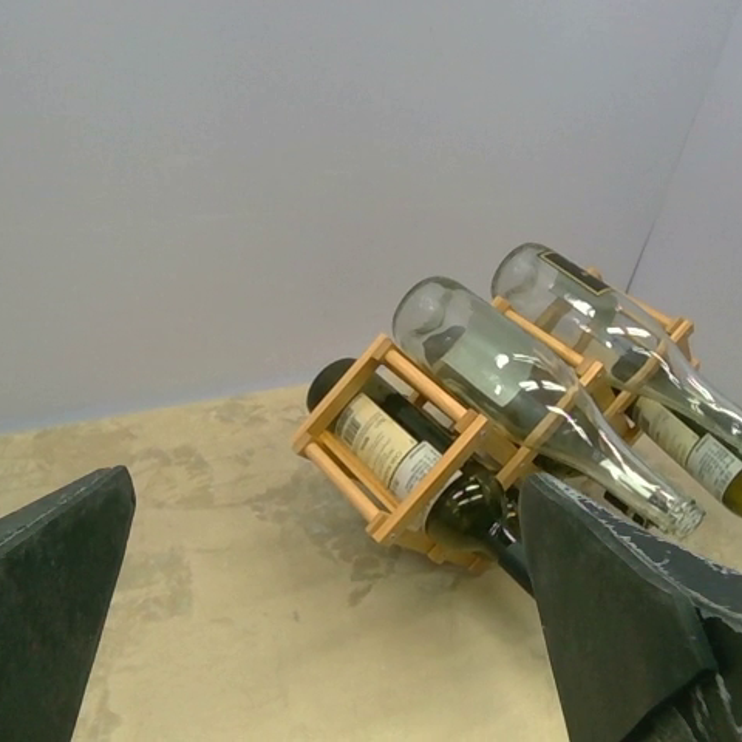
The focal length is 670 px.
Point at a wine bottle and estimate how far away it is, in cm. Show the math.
Position in the image: (487, 362)
Endpoints: (404, 299), (701, 519)
Size in the image = √((701 - 404)² + (519 - 299)²) = 370 px
True size ≈ 30.3 cm
Distance = focal length × true size / size in the image = 670 × 30.3 / 370 = 54.9 cm
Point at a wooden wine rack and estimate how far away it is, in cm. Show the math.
Position in the image: (391, 513)
Endpoints: (374, 538), (446, 392)
Size in the image = √((446 - 374)² + (538 - 392)²) = 163 px
True size ≈ 12.5 cm
Distance = focal length × true size / size in the image = 670 × 12.5 / 163 = 51.4 cm
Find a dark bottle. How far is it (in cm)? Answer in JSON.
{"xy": [388, 432], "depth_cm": 56.5}
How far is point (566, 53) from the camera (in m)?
0.786
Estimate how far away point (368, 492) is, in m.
0.551
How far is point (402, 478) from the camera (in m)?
0.542
